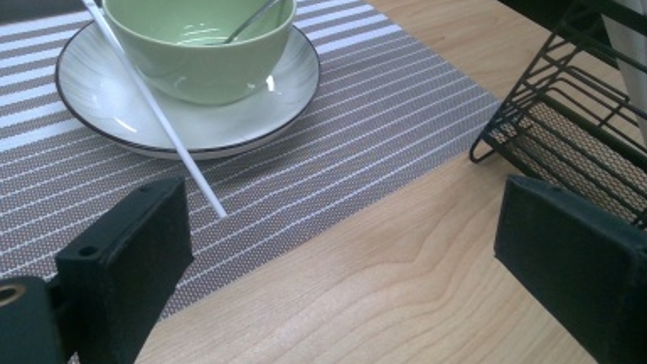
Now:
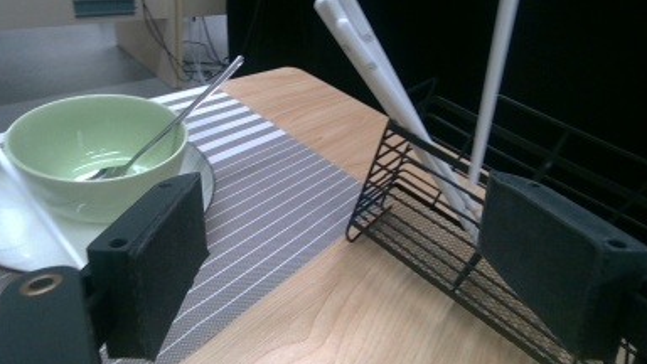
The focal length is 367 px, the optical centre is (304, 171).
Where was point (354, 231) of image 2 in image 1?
[484, 148]
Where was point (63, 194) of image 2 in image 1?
[161, 63]
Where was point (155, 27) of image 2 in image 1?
out of view
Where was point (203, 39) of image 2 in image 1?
out of view
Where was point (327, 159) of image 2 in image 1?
[450, 63]
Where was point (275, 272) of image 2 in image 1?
[381, 181]
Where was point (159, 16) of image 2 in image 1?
out of view
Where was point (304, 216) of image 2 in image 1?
[418, 124]
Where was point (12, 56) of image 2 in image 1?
out of view
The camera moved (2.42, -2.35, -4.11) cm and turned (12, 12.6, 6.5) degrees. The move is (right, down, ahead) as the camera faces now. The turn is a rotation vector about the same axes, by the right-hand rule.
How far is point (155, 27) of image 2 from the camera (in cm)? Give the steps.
In image 1: out of view, so can't triangulate
Depth ≈ 149.3 cm
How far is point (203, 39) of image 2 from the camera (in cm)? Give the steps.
In image 1: out of view, so can't triangulate
Depth ≈ 185.4 cm
